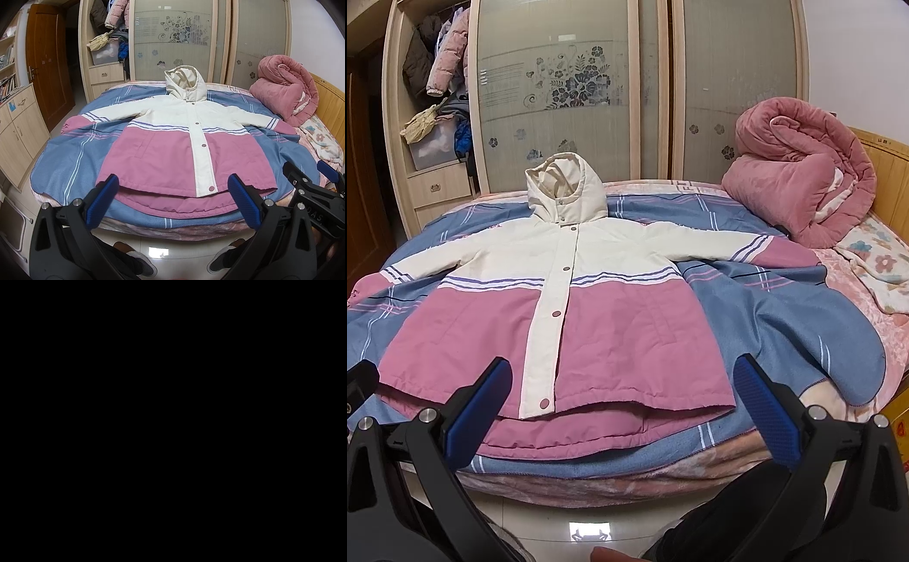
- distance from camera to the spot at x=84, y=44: 921 mm.
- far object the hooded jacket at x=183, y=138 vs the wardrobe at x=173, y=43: The wardrobe.
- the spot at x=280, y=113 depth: 703 mm.
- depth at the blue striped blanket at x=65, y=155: 374 mm.
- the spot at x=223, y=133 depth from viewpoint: 503 mm.
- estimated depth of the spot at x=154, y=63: 1120 mm.
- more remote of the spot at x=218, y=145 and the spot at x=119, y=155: The spot at x=218, y=145.
